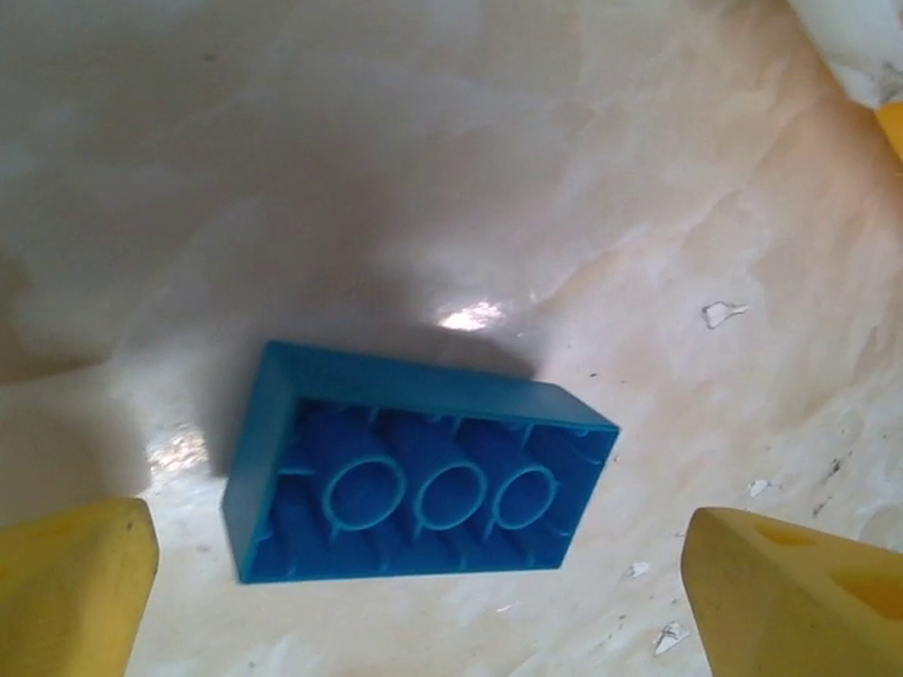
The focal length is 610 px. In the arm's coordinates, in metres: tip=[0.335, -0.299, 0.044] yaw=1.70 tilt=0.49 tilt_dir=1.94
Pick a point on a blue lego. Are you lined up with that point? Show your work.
Blue lego: pixel (380, 468)
Spot straight below the gripper: (408, 517)
Gap right in the image ≈ -0.004 m
Gap up in the image ≈ 0.009 m
Image right, in the arm's axes = (cos(yaw), sin(yaw)) = (cos(1.70), sin(1.70)) = (-0.129, 0.992)
Image up, in the arm's axes = (-sin(yaw), cos(yaw)) = (-0.992, -0.129)
Move = gap right · image right + gap up · image up = -0.004 · (-0.129, 0.992) + 0.009 · (-0.992, -0.129) = (-0.008, -0.005) m
New position = tip + move = (0.335, -0.299) + (-0.008, -0.005) = (0.327, -0.304) m
Distance to move = √((-0.008)² + (-0.005)²) = 0.009 m
Lined up (within 0.02 m)? 0.009 < 0.02, so yes
